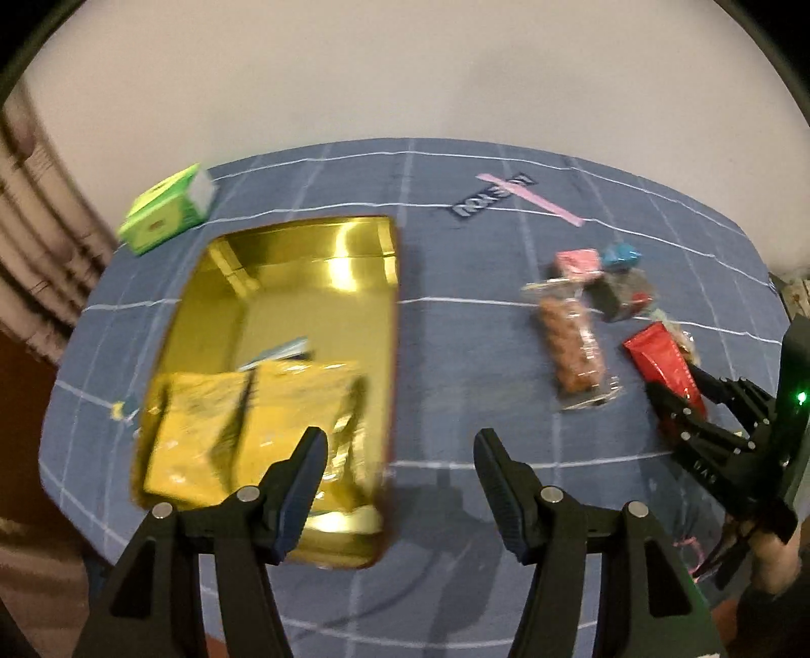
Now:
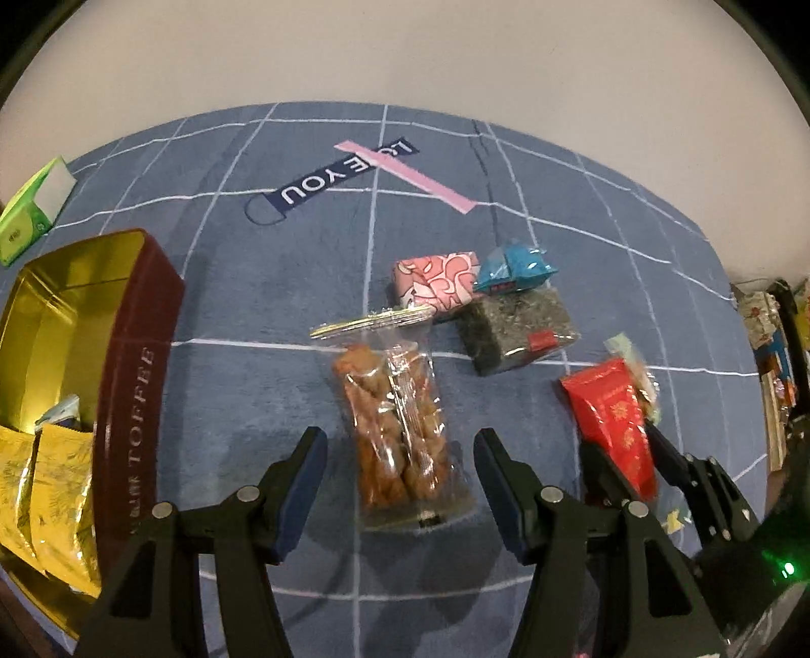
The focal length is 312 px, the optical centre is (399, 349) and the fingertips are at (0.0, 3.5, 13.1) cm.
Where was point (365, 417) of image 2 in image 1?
[562, 339]
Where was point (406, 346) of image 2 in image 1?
[574, 299]
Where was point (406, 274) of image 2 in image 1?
[562, 260]
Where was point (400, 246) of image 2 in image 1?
[547, 246]
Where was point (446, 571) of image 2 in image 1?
[606, 441]
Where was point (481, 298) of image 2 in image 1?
[604, 274]
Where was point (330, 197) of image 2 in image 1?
[492, 213]
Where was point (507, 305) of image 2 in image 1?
[618, 278]
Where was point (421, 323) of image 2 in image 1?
[578, 288]
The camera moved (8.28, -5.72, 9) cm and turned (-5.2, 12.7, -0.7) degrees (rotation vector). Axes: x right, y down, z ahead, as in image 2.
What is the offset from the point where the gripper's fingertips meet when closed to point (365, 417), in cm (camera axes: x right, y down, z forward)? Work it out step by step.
Same point in image 1: (562, 339)
Lens distortion: too large to triangulate
Depth by eye ≈ 12.9 cm
Right of the camera = (x − centre x) × depth / focal length = (365 − 399) × 12.9 / 312 = -1.4 cm
Down from the camera = (y − centre y) × depth / focal length = (417 − 349) × 12.9 / 312 = 2.8 cm
From the fingertips = (right, down, depth) − fingertips = (-1.4, 2.8, 12.9) − (0.0, 3.5, 13.1) = (-1.4, -0.7, -0.2) cm
Would the fingertips close on that exact spot? yes
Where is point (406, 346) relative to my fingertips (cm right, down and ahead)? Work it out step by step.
Same point in image 1: (574, 299)
Lens distortion: too large to triangulate
Depth by eye ≈ 14.2 cm
Right of the camera = (x − centre x) × depth / focal length = (406 − 399) × 14.2 / 312 = 0.3 cm
Down from the camera = (y − centre y) × depth / focal length = (346 − 349) × 14.2 / 312 = -0.1 cm
From the fingertips = (right, down, depth) − fingertips = (0.3, -0.1, 14.2) − (0.0, 3.5, 13.1) = (0.3, -3.6, 1.1) cm
Would the fingertips close on that exact spot? no
